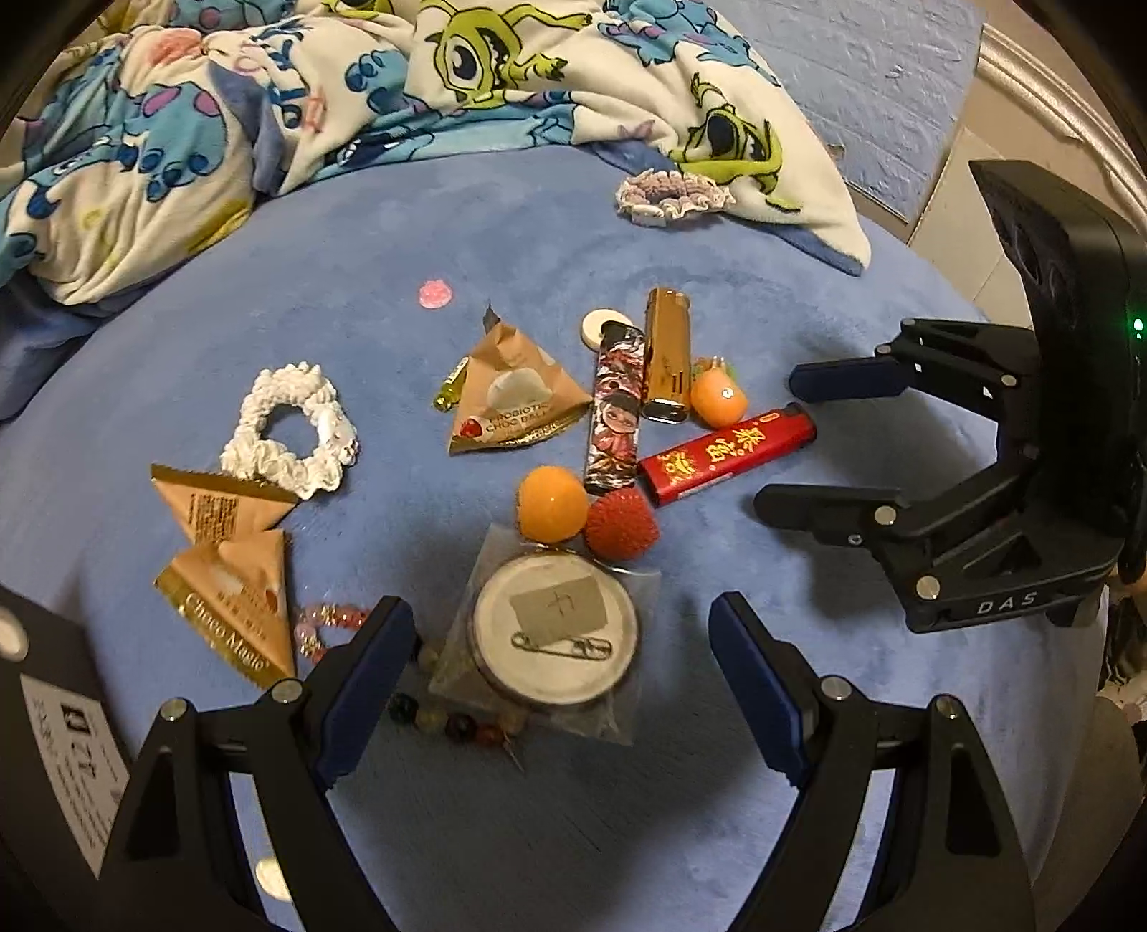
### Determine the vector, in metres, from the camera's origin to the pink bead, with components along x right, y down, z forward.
[-0.067, -0.097, 0.210]

